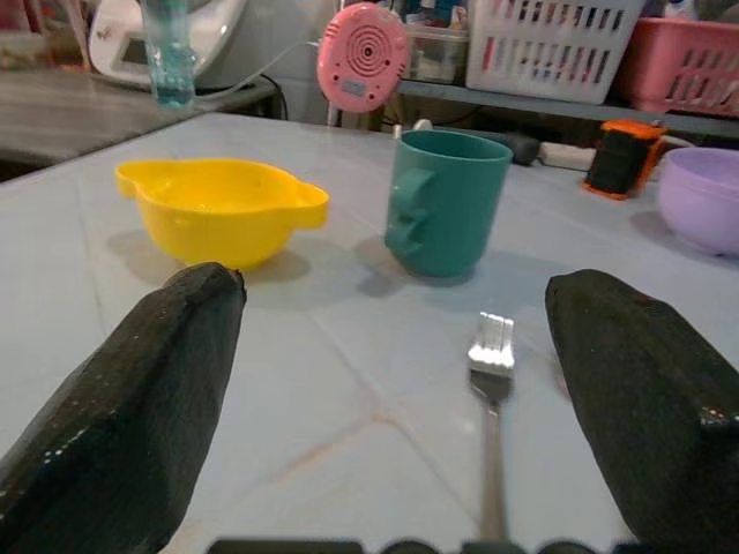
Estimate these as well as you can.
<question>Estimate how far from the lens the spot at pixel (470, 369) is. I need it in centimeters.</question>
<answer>Close to 25.6 cm.</answer>
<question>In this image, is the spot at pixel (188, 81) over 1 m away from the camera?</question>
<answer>nope</answer>
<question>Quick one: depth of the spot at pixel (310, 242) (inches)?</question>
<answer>That's 14.9 in.</answer>
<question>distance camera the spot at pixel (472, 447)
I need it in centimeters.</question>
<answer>Close to 21.2 cm.</answer>
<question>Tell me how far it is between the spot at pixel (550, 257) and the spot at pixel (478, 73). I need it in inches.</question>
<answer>I get 16.6 in.</answer>
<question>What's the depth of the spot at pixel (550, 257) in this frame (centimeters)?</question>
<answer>Somewhere near 40.1 cm.</answer>
